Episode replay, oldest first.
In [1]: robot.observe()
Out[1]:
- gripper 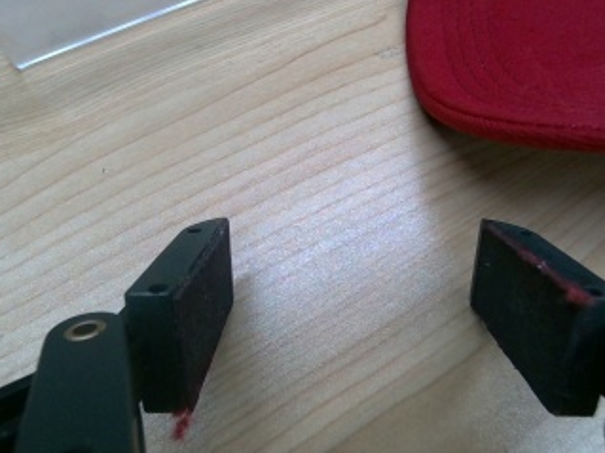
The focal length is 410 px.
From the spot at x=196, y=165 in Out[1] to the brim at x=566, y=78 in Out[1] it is 15.9 centimetres.
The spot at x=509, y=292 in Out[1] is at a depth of 9.3 centimetres.
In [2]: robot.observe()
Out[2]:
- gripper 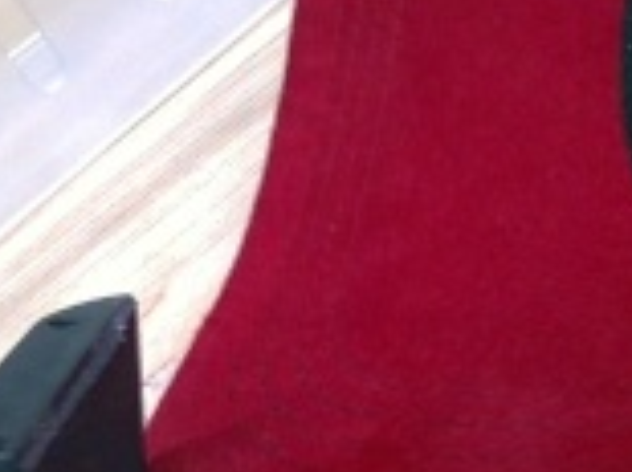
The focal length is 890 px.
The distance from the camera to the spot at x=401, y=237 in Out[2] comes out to 17.1 centimetres.
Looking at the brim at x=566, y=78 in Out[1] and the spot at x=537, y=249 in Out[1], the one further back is the brim at x=566, y=78 in Out[1].
